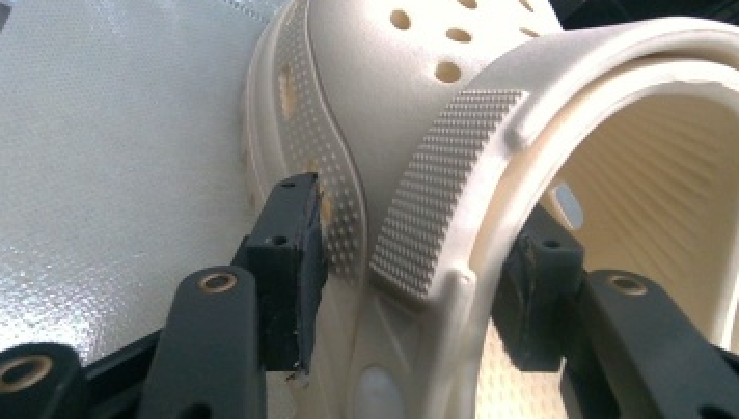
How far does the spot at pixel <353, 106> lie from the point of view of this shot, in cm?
I'd estimate 11.7 centimeters.
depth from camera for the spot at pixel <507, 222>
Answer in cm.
It's about 8.1 centimeters away.
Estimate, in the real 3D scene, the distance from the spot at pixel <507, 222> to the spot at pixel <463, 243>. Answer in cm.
Just about 0.9 centimeters.
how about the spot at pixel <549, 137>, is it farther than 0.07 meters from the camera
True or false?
true
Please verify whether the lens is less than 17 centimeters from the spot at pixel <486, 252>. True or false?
true
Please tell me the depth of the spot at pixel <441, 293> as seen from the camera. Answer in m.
Roughly 0.078 meters.
